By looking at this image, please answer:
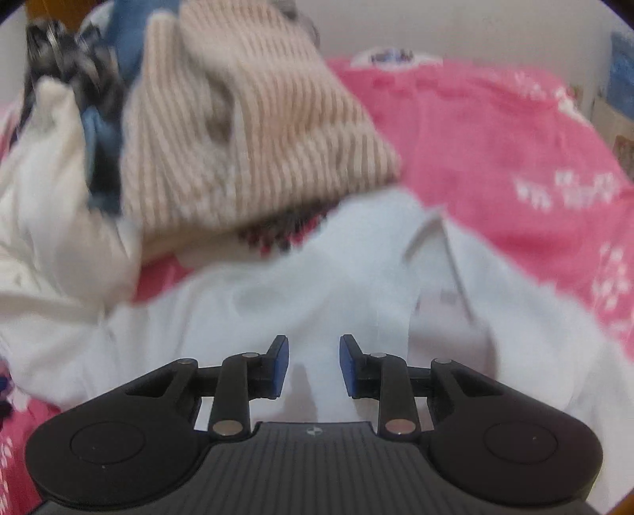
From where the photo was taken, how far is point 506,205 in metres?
0.207

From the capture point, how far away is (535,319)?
0.409 ft

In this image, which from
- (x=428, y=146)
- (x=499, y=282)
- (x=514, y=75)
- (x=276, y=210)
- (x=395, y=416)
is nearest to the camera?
(x=395, y=416)

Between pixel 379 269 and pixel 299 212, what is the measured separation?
0.364ft

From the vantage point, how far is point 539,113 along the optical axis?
11.82 inches

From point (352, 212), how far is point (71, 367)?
284 mm

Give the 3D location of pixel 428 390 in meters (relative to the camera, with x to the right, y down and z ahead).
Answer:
(0.035, 0.036, 0.080)

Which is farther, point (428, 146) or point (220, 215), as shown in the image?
point (428, 146)

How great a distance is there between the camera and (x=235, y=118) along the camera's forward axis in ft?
0.631

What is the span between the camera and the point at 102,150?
0.185 metres

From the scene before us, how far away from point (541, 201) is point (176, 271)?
339mm

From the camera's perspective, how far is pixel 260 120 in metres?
0.195

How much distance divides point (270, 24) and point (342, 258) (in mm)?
292

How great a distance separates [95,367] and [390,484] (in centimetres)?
24.0

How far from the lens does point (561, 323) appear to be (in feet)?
0.380

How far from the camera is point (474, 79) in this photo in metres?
0.410

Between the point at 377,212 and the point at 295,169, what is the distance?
0.075m

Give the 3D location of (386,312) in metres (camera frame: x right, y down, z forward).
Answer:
(0.043, 0.025, 0.172)

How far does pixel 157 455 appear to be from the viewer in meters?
0.045

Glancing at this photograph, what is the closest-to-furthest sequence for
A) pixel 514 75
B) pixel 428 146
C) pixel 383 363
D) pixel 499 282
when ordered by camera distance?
1. pixel 383 363
2. pixel 499 282
3. pixel 428 146
4. pixel 514 75

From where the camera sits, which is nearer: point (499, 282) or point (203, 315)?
point (499, 282)

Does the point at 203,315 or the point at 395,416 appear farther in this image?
the point at 203,315

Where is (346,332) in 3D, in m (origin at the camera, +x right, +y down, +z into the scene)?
(0.019, 0.036, 0.171)
